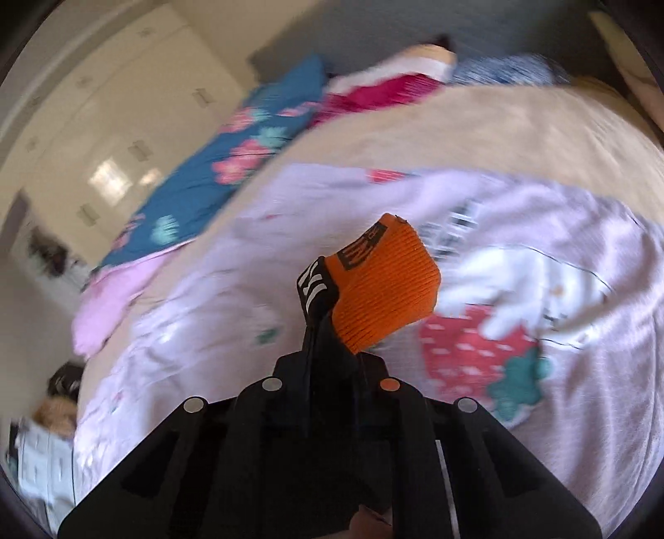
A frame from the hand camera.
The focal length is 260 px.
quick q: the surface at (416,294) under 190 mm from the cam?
yes

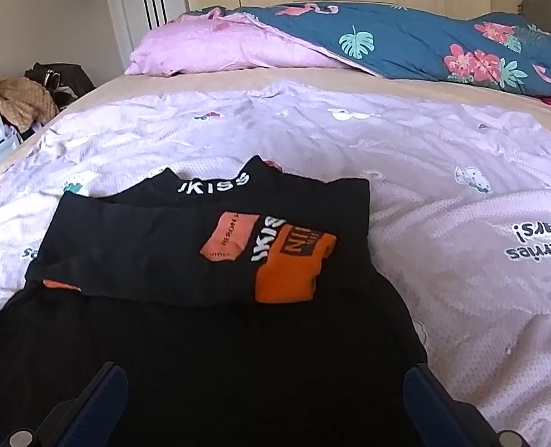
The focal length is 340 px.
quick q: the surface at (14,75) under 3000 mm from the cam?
yes

